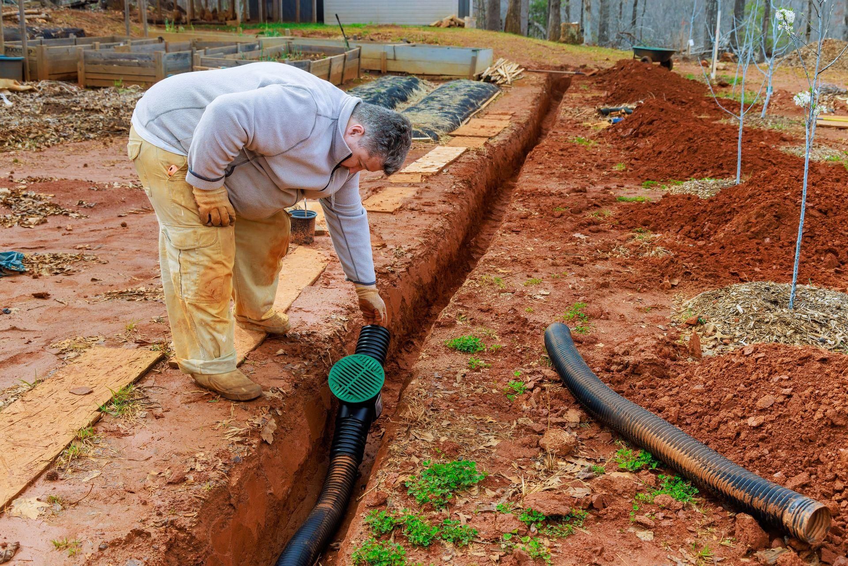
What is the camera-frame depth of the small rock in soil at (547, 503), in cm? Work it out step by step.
Edge pixels: (522, 502), (571, 505)
Actual size across the view ≈ 22.8 cm
Size in the image = sqrt((571 - 522)^2 + (505 - 502)^2) = 49 px
Focal length ≈ 660 px
Depth = focal length * actual size / size in the image = 660 * 22.8 / 49 = 307.1 cm
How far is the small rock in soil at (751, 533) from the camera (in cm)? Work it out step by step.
Edge pixels: (735, 516), (768, 545)
Actual size across the view ≈ 18.5 cm
Size in the image = sqrt((768 - 735)^2 + (545 - 516)^2) = 44 px
Depth = focal length * actual size / size in the image = 660 * 18.5 / 44 = 277.5 cm
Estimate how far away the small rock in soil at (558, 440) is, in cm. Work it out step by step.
Edge pixels: (544, 434), (573, 450)
Actual size across the view ≈ 17.6 cm
Size in the image = sqrt((573 - 544)^2 + (450 - 434)^2) = 33 px
Depth = focal length * actual size / size in the image = 660 * 17.6 / 33 = 352.0 cm
